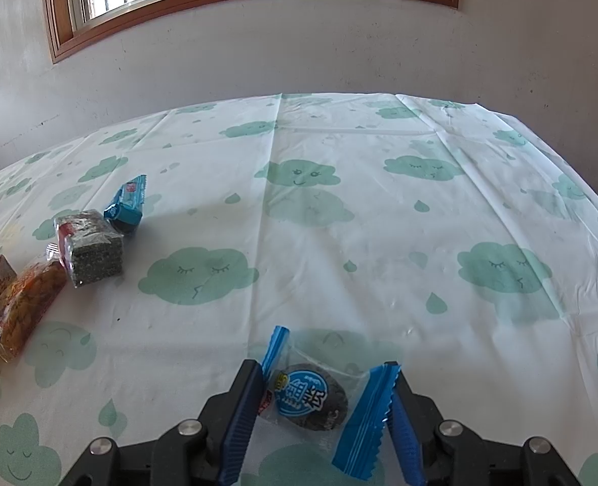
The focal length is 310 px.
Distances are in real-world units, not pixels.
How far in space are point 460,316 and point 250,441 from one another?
116 millimetres

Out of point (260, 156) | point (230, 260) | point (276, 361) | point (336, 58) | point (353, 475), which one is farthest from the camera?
point (336, 58)

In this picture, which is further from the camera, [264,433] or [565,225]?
[565,225]

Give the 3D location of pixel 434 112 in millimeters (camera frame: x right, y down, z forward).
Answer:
(183, -188, 377)

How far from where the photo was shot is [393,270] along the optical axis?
165 millimetres

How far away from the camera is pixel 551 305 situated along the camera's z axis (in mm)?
137

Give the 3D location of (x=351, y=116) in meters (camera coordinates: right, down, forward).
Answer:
(0.060, -0.153, 0.349)

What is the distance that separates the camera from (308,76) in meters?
0.985

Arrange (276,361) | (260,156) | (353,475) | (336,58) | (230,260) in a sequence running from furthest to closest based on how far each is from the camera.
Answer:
(336,58) → (260,156) → (230,260) → (276,361) → (353,475)

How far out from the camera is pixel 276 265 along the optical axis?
17.2 cm

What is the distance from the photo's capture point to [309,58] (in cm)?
94.3

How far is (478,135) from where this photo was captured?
0.321 m

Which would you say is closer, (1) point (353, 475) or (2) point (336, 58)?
(1) point (353, 475)

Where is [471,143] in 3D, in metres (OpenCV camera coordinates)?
(0.189, -0.118, 0.298)

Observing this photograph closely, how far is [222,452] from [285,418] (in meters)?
0.050

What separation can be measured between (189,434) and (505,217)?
239mm

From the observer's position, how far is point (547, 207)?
0.689 ft

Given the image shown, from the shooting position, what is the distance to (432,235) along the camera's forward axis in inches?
7.29

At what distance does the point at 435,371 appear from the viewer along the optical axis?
0.389ft

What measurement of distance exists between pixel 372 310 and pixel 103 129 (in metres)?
0.546

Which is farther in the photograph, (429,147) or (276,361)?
(429,147)

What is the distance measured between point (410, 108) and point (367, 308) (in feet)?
1.122

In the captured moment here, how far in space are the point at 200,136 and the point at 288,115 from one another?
107 mm
